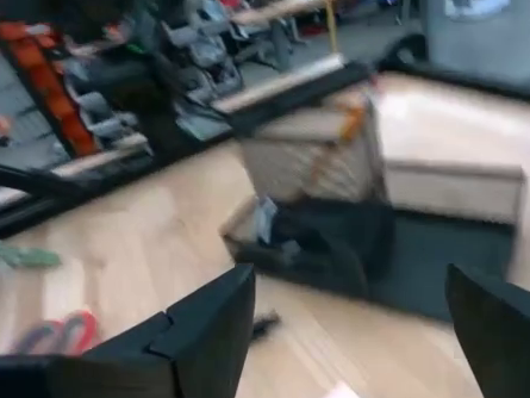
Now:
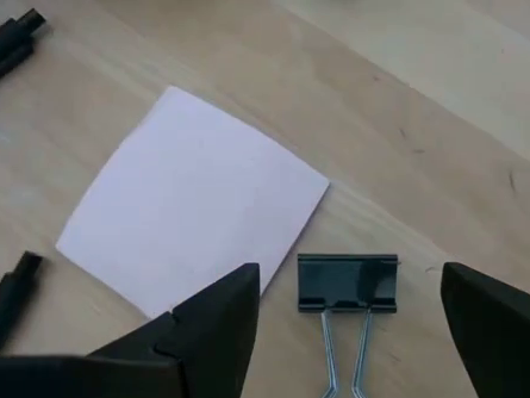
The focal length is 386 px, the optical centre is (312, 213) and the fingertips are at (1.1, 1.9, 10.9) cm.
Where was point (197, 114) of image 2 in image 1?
out of view
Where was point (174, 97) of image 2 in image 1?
[341, 391]
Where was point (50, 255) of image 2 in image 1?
out of view
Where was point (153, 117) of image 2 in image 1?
out of view
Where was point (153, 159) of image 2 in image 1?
out of view
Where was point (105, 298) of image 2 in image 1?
out of view
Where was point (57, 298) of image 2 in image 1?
out of view
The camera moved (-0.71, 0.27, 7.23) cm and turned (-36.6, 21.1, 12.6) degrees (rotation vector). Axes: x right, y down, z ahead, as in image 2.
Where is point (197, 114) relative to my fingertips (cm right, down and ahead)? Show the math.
Same point in image 1: out of view, so can't triangulate
Depth by eye ≈ 14.5 cm
Right of the camera = (x − centre x) × depth / focal length = (197 − 312) × 14.5 / 386 = -4.3 cm
Down from the camera = (y − centre y) × depth / focal length = (114 − 213) × 14.5 / 386 = -3.7 cm
Offset = (right, down, depth) − fingertips = (-4.3, -3.7, 14.5) − (1.1, 1.9, 10.9) = (-5.4, -5.6, 3.6) cm
Would closing now pinch that exact spot? no
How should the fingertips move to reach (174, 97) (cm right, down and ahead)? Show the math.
Same point in image 1: (341, 391)
Lens distortion: small
With the camera's turn undone = (341, 391) rotated by (36.6, -21.1, -12.6) degrees = (204, 139)
Disparity in y = 139 − 97 = 42 px
Pixels from centre = 139 − 213 = -74 px
Depth = (focal length × move down − pixels from centre × move ahead) / disparity = (386 × 0.27 − (-74) × 7.23) / 42 = (104.22 − (-535.02)) / 42 = 639.24 / 42 = 15.2 cm
Right of the camera = (x − centre x) × depth / focal length = (174 − 312) × 15.2 / 386 = -5.4 cm
Down from the camera = (y − centre y) × depth / focal length = (97 − 213) × 15.2 / 386 = -4.6 cm
Offset = (right, down, depth) − fingertips = (-5.4, -4.6, 15.2) − (1.1, 1.9, 10.9) = (-6.5, -6.5, 4.3) cm
Would closing now pinch that exact spot? no
